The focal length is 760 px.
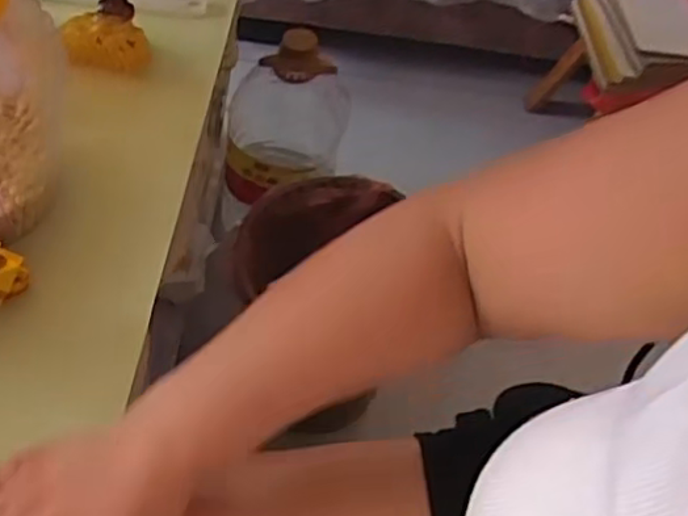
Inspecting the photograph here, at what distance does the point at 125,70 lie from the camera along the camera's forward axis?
59.3 centimetres

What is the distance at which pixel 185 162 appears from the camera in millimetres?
589

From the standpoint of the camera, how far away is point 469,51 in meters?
1.408

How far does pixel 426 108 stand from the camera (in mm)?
1391

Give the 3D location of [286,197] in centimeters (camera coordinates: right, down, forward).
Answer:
(-7.0, -6.7, 86.1)

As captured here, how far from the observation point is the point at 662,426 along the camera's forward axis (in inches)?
11.34

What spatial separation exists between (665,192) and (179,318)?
2.193ft

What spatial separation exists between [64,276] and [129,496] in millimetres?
206

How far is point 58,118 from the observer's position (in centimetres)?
54.7

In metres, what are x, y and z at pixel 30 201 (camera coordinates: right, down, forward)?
(-0.210, -0.039, 0.479)

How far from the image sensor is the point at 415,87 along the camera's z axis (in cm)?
137.9

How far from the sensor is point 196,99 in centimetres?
61.8

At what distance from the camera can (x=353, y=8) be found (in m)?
1.278

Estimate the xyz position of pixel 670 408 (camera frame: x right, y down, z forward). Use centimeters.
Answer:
(10.6, 5.2, 28.8)

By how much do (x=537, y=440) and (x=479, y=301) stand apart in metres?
0.082

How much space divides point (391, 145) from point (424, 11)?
0.724 feet
